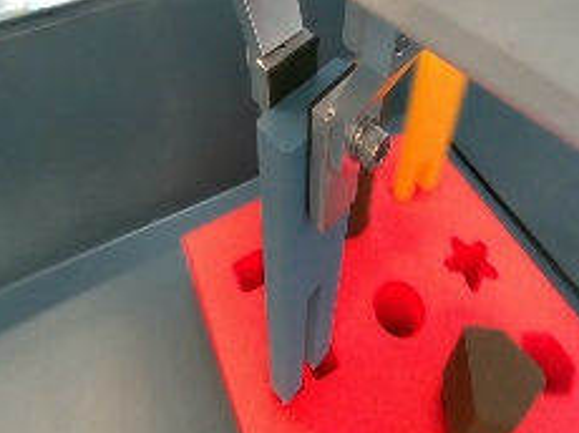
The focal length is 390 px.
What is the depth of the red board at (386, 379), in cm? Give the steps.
True size ≈ 23.4 cm
Opposite edges: (239, 426), (577, 319)
Apparent size = √((577 − 239)² + (426 − 319)²) = 355 px
Distance = focal length × true size ÷ apparent size = 390 × 23.4 ÷ 355 = 25.7 cm
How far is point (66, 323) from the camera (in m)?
0.327
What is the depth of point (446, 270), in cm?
28.7
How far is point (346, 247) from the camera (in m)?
0.299
